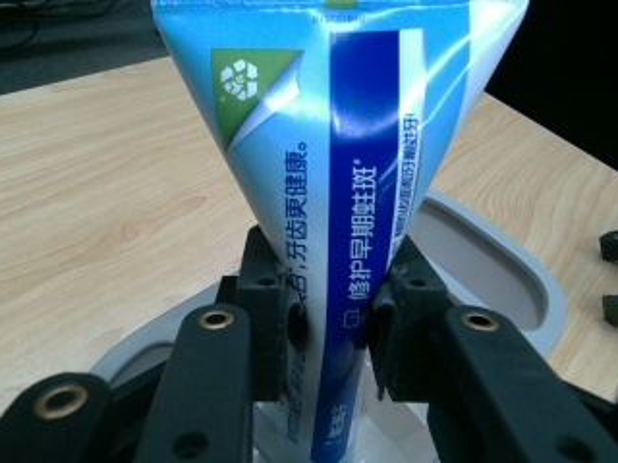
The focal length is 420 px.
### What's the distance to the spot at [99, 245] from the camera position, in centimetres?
Estimated at 25.0 cm.

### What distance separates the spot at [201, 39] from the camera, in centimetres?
That's 6.8 cm.

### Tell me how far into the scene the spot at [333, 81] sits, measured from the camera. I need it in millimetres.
Estimated at 68 mm.

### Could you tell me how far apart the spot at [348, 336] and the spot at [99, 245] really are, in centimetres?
I get 21.2 cm.

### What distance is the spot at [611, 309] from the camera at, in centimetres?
Roughly 28.7 cm from the viewpoint.

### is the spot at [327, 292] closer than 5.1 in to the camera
yes

